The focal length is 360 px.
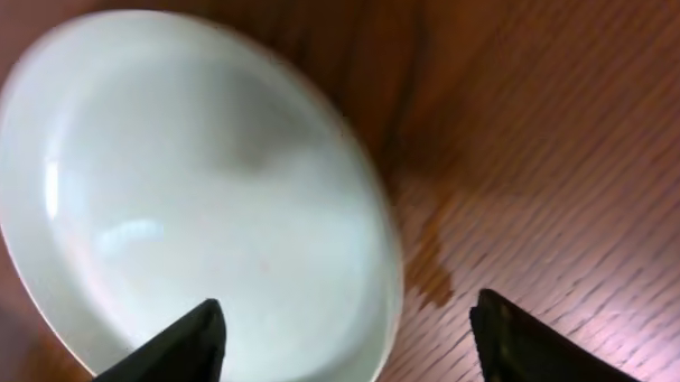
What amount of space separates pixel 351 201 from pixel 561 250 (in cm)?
7.2

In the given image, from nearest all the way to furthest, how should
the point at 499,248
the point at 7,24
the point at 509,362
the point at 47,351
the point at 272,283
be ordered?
the point at 509,362 < the point at 499,248 < the point at 272,283 < the point at 7,24 < the point at 47,351

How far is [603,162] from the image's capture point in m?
0.111

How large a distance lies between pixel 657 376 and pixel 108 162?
0.221 m

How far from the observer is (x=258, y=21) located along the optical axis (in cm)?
13.1

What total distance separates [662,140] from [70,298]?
0.248 m

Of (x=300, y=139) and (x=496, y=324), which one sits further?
(x=300, y=139)

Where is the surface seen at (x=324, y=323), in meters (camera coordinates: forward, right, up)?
(0.144, -0.006, -0.052)

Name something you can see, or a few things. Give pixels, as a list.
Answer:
- clean mint-white plate [197, 204]

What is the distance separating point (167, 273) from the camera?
0.163 metres

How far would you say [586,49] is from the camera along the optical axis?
0.337ft

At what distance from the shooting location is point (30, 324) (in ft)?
0.713

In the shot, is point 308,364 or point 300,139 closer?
point 300,139

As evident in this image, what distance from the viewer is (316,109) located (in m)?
0.124

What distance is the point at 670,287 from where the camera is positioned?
0.367ft

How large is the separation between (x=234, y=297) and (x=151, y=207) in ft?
0.175

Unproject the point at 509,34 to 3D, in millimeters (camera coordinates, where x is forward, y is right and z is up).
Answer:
(108, 50, 47)

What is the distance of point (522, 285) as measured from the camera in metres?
0.125
